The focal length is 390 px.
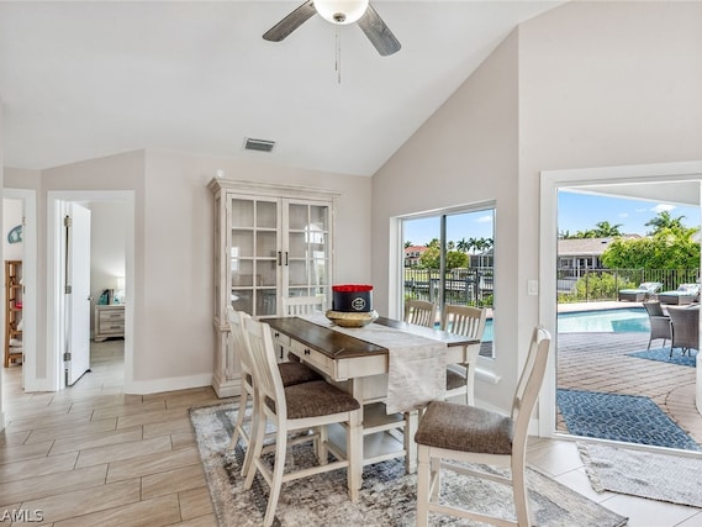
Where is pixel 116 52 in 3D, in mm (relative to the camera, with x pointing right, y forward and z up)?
(-1614, 2685, 1451)

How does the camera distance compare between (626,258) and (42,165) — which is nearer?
(42,165)

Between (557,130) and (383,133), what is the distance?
69.1 inches

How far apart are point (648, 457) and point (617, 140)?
212 cm

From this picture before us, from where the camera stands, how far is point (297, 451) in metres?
2.62

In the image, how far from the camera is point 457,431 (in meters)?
1.73

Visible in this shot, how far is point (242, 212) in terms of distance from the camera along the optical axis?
3.84m

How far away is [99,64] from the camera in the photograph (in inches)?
109

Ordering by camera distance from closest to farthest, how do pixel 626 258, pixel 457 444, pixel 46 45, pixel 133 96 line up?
pixel 457 444, pixel 46 45, pixel 133 96, pixel 626 258

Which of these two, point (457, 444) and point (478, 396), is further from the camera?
point (478, 396)

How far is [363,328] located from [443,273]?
1799 millimetres

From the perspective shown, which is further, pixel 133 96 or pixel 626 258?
pixel 626 258

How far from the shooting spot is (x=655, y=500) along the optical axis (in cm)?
211

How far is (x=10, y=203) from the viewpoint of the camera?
5176mm

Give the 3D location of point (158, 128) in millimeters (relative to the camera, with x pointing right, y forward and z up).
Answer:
(-1745, 3537, 1218)

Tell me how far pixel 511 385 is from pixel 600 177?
1.63 metres

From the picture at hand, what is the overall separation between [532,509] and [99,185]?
4.32 metres

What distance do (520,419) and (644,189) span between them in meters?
4.07

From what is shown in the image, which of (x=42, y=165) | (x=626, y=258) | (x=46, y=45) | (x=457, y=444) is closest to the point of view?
(x=457, y=444)

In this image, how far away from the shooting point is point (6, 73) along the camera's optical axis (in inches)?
108

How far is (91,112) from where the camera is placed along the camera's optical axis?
3.23 metres

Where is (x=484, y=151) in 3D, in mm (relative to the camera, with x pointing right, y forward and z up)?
(1092, 3203, 920)

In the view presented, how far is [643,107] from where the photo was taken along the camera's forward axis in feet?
8.52
